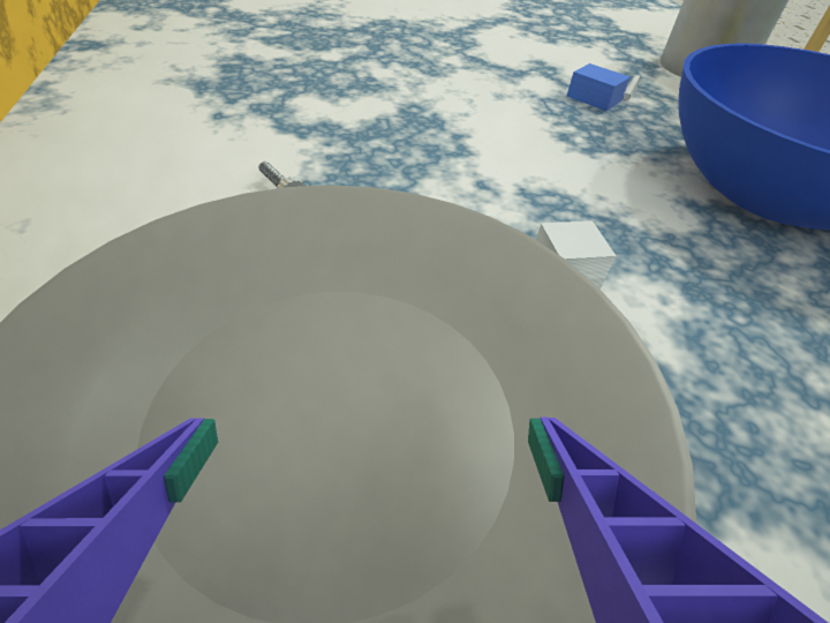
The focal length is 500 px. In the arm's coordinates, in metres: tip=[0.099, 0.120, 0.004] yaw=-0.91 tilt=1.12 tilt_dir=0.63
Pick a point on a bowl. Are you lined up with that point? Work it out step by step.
Bowl: pixel (751, 149)
Where the gripper would land if it went straight down: (370, 500)
Error right in the image ≈ 0.155 m
Error up in the image ≈ 0.144 m
Image right, in the arm's axes = (cos(yaw), sin(yaw)) = (cos(-0.91), sin(-0.91)) = (0.614, -0.790)
Image up, in the arm's axes = (-sin(yaw), cos(yaw)) = (0.790, 0.614)
Move = error right × image right + error up × image up = 0.155 × (0.614, -0.790) + 0.144 × (0.790, 0.614) = (0.209, -0.034) m
Target = tip + move = (0.099, 0.120) + (0.209, -0.034) = (0.308, 0.086) m
Length of the move = √(0.209² + (-0.034)²) = 0.212 m
Lined up (within 0.02 m)? 0.212 ≥ 0.02, so no
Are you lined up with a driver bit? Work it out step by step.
Driver bit: pixel (632, 88)
Where the gripper would land if it went straight down: (370, 500)
Error right in the image ≈ 0.166 m
Error up in the image ≈ 0.305 m
Image right, in the arm's axes = (cos(yaw), sin(yaw)) = (cos(-0.91), sin(-0.91)) = (0.614, -0.790)
Image up, in the arm's axes = (-sin(yaw), cos(yaw)) = (0.790, 0.614)
Move = error right × image right + error up × image up = 0.166 × (0.614, -0.790) + 0.305 × (0.790, 0.614) = (0.343, 0.056) m
Target = tip + move = (0.099, 0.120) + (0.343, 0.056) = (0.442, 0.176) m
Length of the move = √(0.343² + 0.056²) = 0.348 m
Lined up (within 0.02 m)? 0.348 ≥ 0.02, so no
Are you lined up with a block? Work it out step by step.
Block: pixel (579, 247)
Where the gripper would land if it went straight down: (370, 500)
Error right in the image ≈ 0.075 m
Error up in the image ≈ 0.095 m
Image right, in the arm's axes = (cos(yaw), sin(yaw)) = (cos(-0.91), sin(-0.91)) = (0.614, -0.790)
Image up, in the arm's axes = (-sin(yaw), cos(yaw)) = (0.790, 0.614)
Move = error right × image right + error up × image up = 0.075 × (0.614, -0.790) + 0.095 × (0.790, 0.614) = (0.121, -0.001) m
Target = tip + move = (0.099, 0.120) + (0.121, -0.001) = (0.220, 0.119) m
Length of the move = √(0.121² + (-0.001)²) = 0.121 m
Lined up (within 0.02 m)? 0.121 ≥ 0.02, so no
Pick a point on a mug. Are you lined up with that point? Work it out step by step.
Mug: pixel (718, 27)
Where the gripper would land if it went straight down: (370, 500)
Error right in the image ≈ 0.228 m
Error up in the image ≈ 0.341 m
Image right, in the arm's axes = (cos(yaw), sin(yaw)) = (cos(-0.91), sin(-0.91)) = (0.614, -0.790)
Image up, in the arm's axes = (-sin(yaw), cos(yaw)) = (0.790, 0.614)
Move = error right × image right + error up × image up = 0.228 × (0.614, -0.790) + 0.341 × (0.790, 0.614) = (0.409, 0.029) m
Target = tip + move = (0.099, 0.120) + (0.409, 0.029) = (0.508, 0.149) m
Length of the move = √(0.409² + 0.029²) = 0.410 m
Lined up (within 0.02 m)? 0.410 ≥ 0.02, so no
